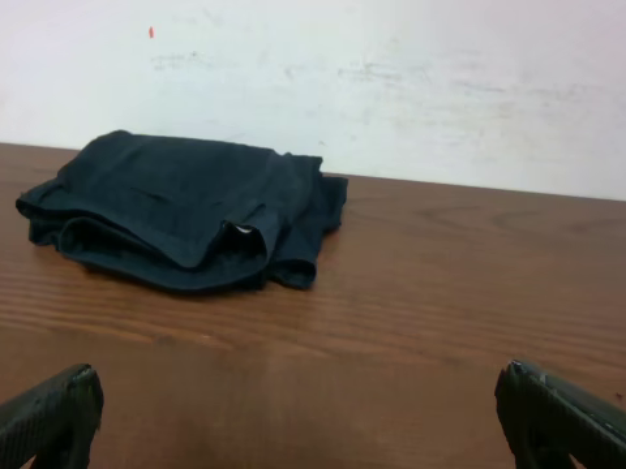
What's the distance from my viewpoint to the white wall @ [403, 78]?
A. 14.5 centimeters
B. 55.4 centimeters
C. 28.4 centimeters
B. 55.4 centimeters
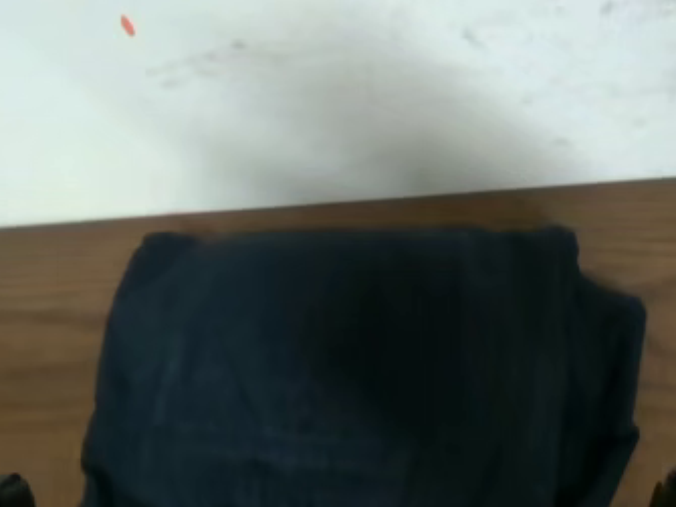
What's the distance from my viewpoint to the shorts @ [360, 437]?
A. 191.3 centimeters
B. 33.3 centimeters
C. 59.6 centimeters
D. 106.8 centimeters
B. 33.3 centimeters
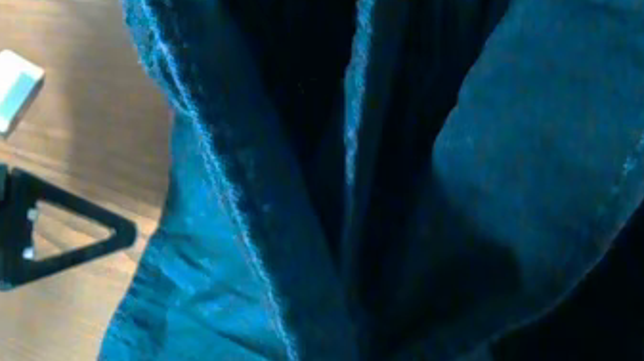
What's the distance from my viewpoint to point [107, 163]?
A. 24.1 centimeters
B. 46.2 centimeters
B. 46.2 centimeters
